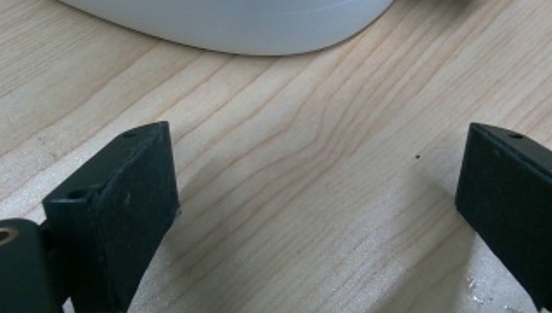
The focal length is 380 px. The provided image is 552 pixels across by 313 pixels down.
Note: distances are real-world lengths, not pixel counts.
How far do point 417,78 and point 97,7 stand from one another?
10.5 centimetres

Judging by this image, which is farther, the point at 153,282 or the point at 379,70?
the point at 379,70

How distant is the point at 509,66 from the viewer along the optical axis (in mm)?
120

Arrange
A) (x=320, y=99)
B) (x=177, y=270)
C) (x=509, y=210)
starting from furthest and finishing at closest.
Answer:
1. (x=320, y=99)
2. (x=177, y=270)
3. (x=509, y=210)

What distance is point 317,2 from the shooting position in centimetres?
10.1

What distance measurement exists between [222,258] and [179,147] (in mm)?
35

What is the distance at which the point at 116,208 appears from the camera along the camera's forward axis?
0.067 metres

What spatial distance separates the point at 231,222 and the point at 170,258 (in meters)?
0.018

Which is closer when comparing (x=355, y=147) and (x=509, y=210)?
(x=509, y=210)

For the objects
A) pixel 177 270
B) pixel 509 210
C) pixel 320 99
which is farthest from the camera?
pixel 320 99

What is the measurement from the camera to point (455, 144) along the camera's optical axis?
0.109 meters

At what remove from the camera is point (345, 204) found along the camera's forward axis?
0.102m

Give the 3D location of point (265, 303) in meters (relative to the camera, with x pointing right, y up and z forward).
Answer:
(-0.002, -0.036, 0.092)

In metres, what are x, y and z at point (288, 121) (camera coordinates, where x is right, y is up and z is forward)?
(0.004, 0.010, 0.113)

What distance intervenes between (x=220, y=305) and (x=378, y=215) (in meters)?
0.047

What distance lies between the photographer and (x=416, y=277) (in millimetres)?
94

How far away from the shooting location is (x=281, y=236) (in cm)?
9.9

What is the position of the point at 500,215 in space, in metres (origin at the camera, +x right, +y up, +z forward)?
(0.048, -0.013, 0.078)

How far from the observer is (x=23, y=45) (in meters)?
0.127

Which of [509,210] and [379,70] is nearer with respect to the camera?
[509,210]

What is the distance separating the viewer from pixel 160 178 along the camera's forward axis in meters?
0.085

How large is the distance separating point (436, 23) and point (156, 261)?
0.118 meters

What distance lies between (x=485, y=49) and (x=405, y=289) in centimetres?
8.5
